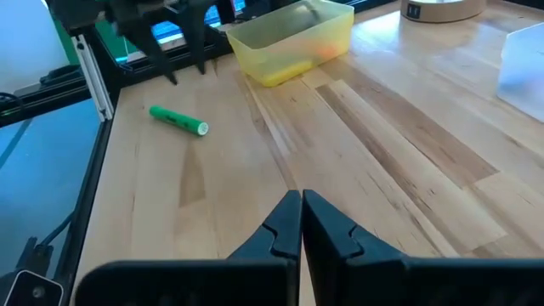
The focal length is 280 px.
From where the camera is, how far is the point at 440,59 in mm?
402

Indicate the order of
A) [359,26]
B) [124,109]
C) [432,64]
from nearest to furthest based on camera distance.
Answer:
[432,64], [124,109], [359,26]

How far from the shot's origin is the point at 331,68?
1.448 ft

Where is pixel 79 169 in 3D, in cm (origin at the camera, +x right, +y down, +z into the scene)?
(-27.3, 2.3, 37.4)

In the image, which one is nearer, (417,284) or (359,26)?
(417,284)

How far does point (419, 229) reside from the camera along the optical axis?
0.747 feet

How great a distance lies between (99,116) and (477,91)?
1.853ft

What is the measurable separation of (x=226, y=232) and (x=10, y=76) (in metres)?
3.939

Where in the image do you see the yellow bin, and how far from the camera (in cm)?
(291, 39), 39.5 cm

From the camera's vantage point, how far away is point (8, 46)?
2.748m

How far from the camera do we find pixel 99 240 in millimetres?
281

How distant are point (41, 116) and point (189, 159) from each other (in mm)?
393

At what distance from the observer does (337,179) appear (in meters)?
0.281

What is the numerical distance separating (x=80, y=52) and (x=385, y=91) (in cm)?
50.2

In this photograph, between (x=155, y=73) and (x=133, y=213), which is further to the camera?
(x=155, y=73)

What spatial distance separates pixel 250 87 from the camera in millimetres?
449

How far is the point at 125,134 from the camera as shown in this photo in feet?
1.368

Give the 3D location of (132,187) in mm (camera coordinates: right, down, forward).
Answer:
(-176, 42, 330)
